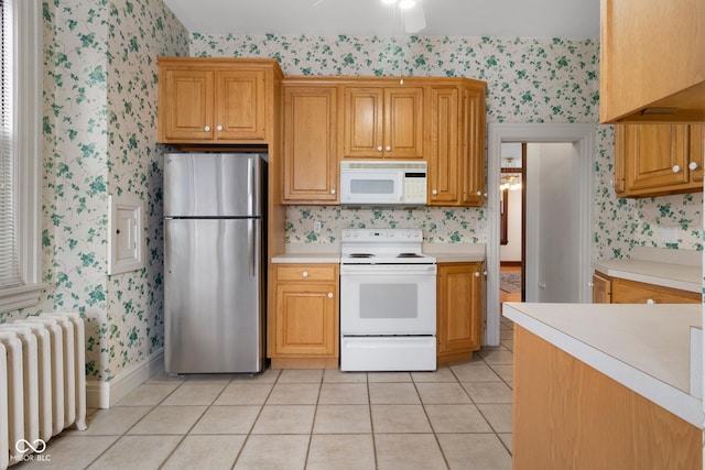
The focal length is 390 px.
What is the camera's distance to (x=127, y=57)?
256 cm

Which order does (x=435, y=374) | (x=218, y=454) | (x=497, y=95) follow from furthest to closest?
(x=497, y=95) → (x=435, y=374) → (x=218, y=454)

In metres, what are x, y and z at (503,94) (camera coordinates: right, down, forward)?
(1.39, -1.30, 3.60)

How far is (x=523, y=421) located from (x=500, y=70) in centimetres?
334

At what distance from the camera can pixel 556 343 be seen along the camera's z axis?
878 millimetres

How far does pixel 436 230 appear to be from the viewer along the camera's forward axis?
142 inches

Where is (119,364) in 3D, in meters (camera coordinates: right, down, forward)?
(-1.49, 0.83, 2.50)

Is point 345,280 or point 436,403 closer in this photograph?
point 436,403

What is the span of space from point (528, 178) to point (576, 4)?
244 centimetres

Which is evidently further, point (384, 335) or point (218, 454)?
point (384, 335)

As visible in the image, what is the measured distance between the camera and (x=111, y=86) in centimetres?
239

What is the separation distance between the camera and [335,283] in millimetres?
3004

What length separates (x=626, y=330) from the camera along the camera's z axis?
0.86 m

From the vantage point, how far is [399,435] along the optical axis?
2.04 metres

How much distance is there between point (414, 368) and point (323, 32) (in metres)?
2.97

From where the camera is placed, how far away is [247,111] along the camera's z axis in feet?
9.89

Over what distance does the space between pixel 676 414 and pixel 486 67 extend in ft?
11.9

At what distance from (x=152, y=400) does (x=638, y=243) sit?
12.2 ft

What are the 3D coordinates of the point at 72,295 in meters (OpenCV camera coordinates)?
(-1.67, 0.36, 2.32)

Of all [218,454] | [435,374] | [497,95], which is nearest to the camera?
[218,454]

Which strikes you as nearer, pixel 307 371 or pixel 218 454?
pixel 218 454

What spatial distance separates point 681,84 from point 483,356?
314 cm

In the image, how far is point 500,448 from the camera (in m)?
1.92
